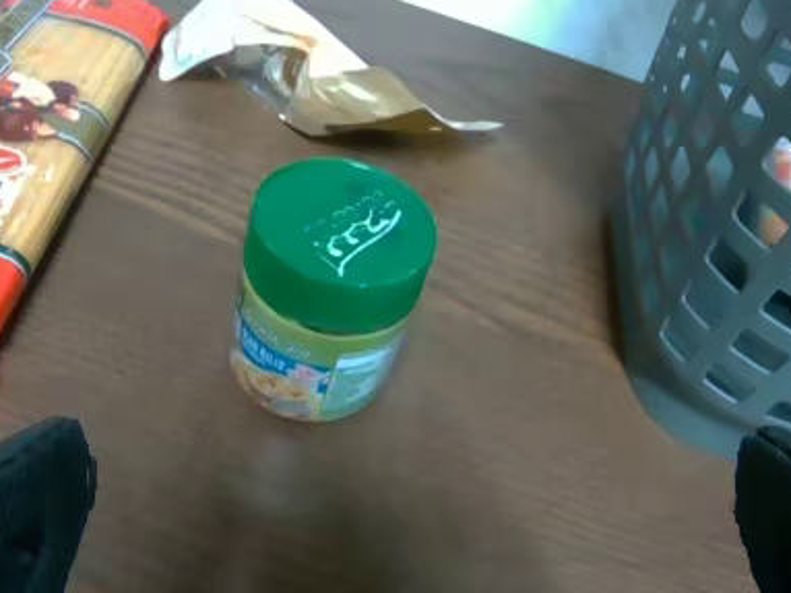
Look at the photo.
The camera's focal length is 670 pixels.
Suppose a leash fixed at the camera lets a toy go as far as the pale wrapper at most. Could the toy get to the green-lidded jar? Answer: yes
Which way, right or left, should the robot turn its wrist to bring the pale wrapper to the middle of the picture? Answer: left
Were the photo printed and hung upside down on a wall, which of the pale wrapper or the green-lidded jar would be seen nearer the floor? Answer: the pale wrapper
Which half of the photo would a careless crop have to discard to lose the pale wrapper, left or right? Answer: left
